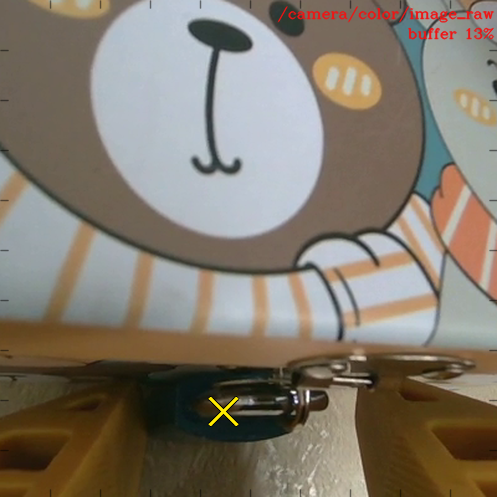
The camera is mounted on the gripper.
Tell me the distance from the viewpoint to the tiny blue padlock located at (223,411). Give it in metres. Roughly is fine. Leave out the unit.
0.07
